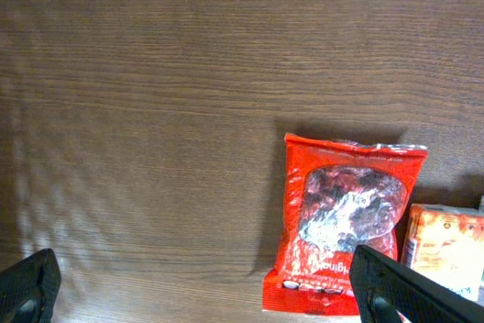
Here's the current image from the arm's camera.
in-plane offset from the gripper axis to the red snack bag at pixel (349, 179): right: 11.7 centimetres, down: 5.1 centimetres
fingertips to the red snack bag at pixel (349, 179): 19.0 centimetres
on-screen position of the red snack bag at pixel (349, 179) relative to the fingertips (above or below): above
